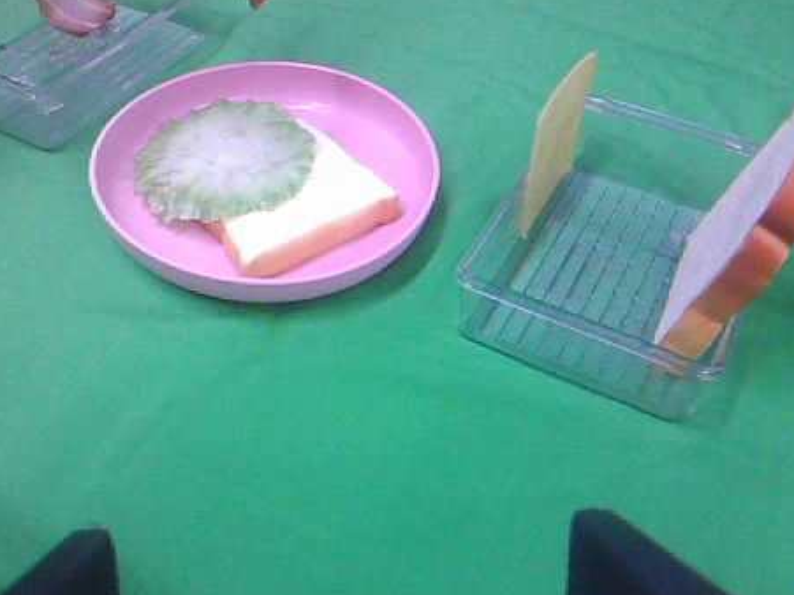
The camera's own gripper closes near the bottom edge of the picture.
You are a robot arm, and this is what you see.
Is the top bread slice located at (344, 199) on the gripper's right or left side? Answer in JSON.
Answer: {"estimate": "right"}
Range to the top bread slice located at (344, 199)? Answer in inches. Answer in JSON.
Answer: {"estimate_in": 20.1}
